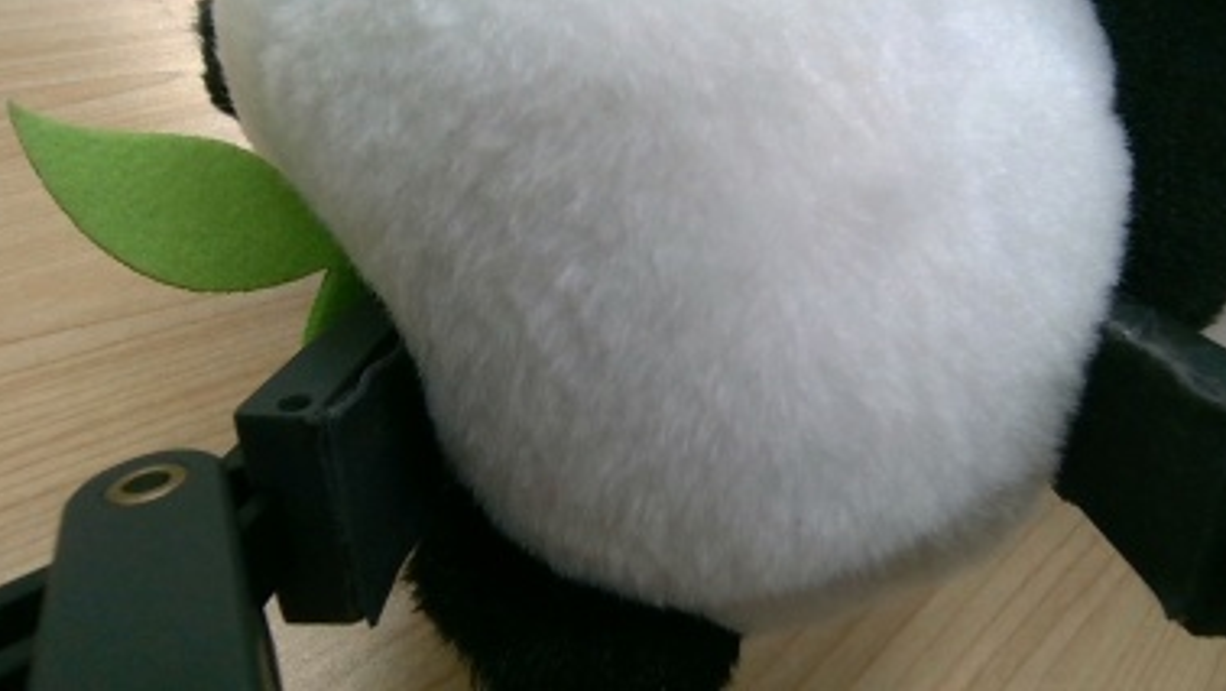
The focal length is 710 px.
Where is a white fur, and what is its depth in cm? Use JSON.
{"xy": [702, 150], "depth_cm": 6.7}
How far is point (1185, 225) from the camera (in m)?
0.098
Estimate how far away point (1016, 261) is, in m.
0.078
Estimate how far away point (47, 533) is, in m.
0.112
